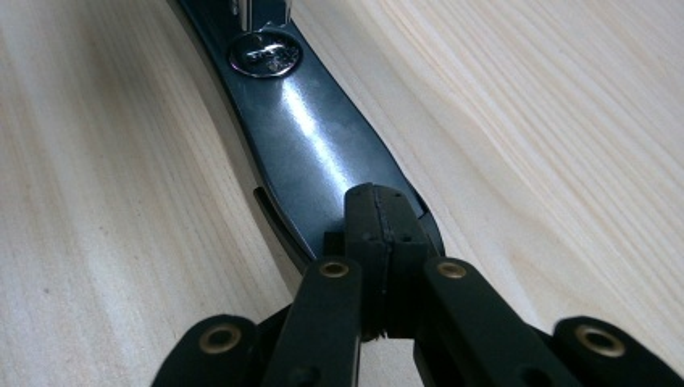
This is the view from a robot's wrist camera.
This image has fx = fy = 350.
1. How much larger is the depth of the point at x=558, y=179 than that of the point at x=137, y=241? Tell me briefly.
Something like 4.9 cm.
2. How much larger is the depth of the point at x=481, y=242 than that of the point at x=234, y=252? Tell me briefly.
Something like 2.2 cm.
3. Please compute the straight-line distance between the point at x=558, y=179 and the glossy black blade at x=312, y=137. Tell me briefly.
roughly 11.8 cm
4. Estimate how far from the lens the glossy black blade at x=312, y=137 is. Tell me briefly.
Roughly 12.4 cm.
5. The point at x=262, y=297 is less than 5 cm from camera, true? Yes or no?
no
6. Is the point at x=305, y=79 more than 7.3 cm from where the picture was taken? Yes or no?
yes
